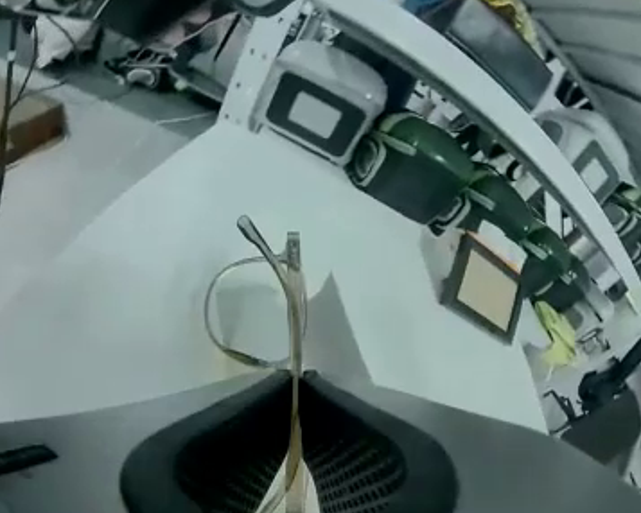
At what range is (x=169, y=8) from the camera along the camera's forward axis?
3.68 inches

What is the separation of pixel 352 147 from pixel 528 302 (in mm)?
948

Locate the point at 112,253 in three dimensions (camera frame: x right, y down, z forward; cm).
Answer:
(-15.1, 0.0, 16.5)

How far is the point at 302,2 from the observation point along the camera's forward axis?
29.0 centimetres

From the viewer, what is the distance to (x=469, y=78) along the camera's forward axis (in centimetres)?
34.4

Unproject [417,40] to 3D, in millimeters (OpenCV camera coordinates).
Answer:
(148, -313, 317)

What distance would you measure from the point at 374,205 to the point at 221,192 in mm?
260

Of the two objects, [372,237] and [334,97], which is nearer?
[372,237]

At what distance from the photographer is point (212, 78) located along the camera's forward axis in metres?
1.416

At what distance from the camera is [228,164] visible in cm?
30.9

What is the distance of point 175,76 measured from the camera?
44.39 inches

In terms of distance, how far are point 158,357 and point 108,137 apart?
4.236 feet

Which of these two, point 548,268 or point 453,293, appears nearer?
point 453,293

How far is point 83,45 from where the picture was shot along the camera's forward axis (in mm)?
900

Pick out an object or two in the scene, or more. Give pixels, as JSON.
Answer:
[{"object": "glasses", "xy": [298, 314]}]

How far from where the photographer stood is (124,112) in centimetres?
103.2

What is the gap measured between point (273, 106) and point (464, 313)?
61.6cm
